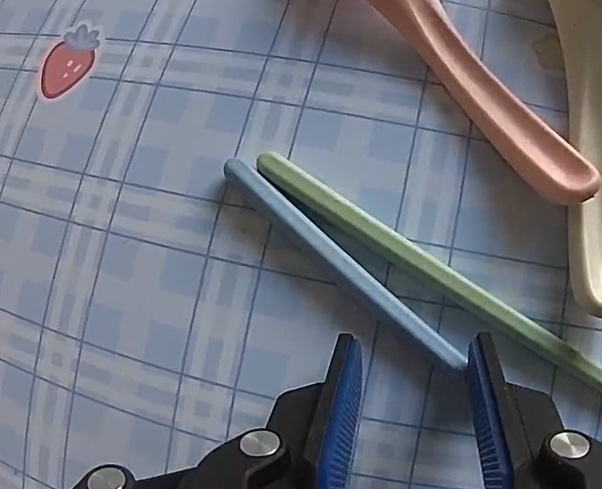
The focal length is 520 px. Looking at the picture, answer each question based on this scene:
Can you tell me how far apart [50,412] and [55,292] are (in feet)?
0.123

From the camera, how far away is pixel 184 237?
0.486ft

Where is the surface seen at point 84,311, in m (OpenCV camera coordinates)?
(-0.067, 0.021, 0.148)

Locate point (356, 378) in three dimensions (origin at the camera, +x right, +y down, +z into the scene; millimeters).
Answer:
(12, 31, 116)

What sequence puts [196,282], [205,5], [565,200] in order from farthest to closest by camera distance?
[205,5] > [196,282] > [565,200]

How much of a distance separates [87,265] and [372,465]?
10.1 centimetres

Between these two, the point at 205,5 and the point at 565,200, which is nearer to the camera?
the point at 565,200

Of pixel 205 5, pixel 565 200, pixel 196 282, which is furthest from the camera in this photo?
pixel 205 5

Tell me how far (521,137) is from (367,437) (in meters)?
0.093

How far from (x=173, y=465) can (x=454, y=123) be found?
12.9cm

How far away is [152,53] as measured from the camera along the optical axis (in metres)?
0.164

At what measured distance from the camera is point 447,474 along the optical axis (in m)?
0.125

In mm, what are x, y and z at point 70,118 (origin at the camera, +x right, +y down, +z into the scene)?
(-82, -41, 163)

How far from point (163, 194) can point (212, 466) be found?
9.4 cm

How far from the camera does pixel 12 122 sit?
0.167m

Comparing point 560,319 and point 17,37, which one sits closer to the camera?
point 560,319

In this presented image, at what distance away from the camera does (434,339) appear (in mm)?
130

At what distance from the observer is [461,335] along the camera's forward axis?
0.132m

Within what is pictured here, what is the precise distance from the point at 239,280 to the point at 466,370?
6.6 cm

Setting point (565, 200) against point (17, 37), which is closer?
point (565, 200)

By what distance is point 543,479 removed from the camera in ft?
0.220

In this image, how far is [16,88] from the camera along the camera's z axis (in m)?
0.170

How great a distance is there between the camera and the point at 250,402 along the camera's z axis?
0.446 feet
